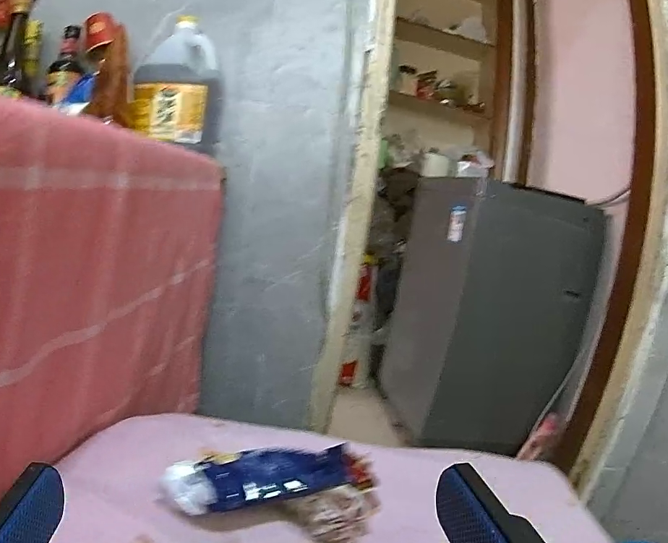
1. Depth estimate for point <348, 313>, please.
0.788 m from the camera.
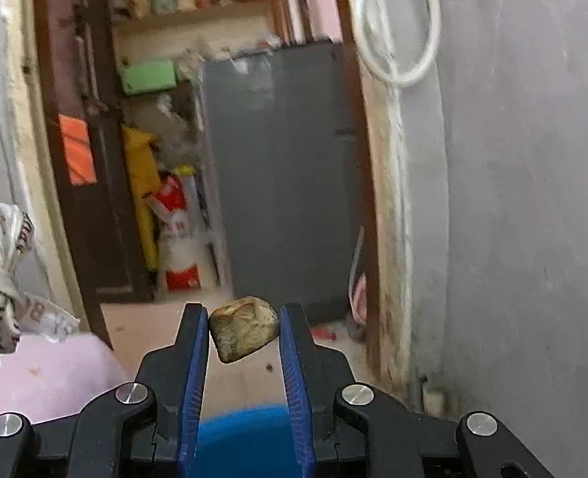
2. Depth estimate for point <261, 20>, please.
1.888 m from the camera.
